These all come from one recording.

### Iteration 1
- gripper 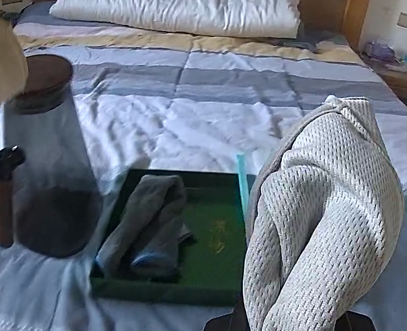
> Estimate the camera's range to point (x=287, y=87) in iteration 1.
101.7 cm
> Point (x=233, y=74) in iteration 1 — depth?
108.9 cm

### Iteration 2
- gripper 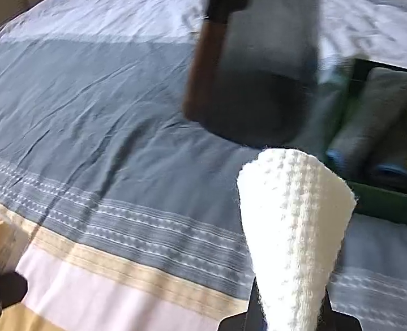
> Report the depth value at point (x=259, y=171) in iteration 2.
12.9 cm
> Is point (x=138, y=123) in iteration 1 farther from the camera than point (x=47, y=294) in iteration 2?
Yes

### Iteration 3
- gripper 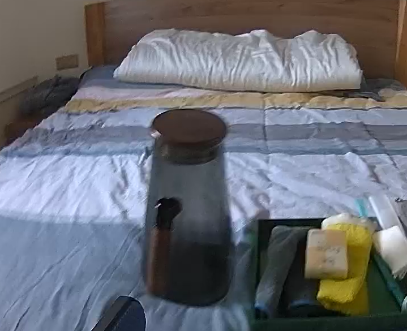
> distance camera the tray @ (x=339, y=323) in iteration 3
37.0 cm
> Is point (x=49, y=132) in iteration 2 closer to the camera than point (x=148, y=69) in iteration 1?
Yes
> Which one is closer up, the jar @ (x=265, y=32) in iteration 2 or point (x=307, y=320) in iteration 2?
Point (x=307, y=320) in iteration 2
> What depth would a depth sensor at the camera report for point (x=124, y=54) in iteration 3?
197.3 cm
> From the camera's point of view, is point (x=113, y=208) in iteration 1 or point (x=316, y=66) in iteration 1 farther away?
Point (x=316, y=66) in iteration 1
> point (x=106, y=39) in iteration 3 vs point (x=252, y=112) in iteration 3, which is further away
Point (x=106, y=39) in iteration 3
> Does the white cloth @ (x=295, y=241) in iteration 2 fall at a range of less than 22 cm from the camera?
Yes
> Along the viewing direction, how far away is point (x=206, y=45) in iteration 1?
134.5 cm
